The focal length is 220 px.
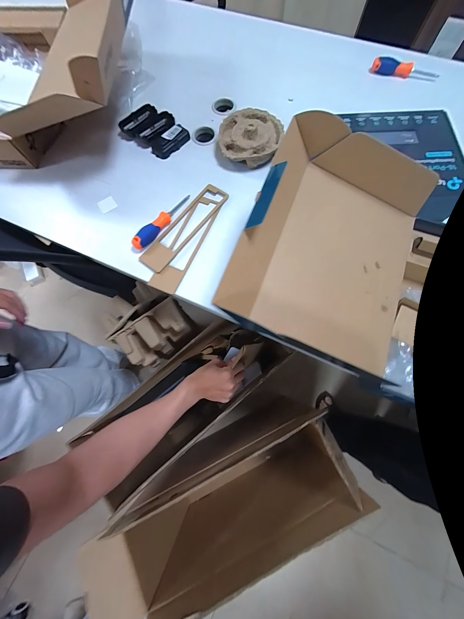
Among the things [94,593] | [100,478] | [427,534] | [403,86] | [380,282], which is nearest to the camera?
[100,478]

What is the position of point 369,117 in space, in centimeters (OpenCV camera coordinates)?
(30.3, -42.3, 49.2)

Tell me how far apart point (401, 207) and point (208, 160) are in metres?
0.459

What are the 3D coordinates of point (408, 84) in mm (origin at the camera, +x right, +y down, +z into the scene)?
(508, -647, 644)

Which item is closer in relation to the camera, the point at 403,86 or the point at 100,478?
the point at 100,478

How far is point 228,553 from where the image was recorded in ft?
1.930

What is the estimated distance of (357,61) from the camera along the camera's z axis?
671mm

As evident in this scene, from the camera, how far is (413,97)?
0.671 m

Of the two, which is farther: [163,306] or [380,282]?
[163,306]

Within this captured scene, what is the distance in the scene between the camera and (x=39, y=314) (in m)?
1.153

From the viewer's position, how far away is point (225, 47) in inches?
31.25

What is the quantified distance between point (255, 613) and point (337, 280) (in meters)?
1.343

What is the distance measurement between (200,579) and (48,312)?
1.262 metres

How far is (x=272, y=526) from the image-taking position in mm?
601

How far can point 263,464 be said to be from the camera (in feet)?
3.199

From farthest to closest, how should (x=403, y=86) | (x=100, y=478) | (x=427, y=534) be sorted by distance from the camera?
(x=427, y=534)
(x=403, y=86)
(x=100, y=478)

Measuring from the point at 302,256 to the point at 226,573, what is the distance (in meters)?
0.731

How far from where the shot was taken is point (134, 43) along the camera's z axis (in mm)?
682

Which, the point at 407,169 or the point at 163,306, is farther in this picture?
the point at 163,306

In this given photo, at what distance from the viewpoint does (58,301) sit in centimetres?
121.7

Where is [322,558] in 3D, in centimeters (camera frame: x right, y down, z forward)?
(37.4, 103.0, 92.6)

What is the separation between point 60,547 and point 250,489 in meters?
0.909

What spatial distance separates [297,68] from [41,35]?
0.757 metres
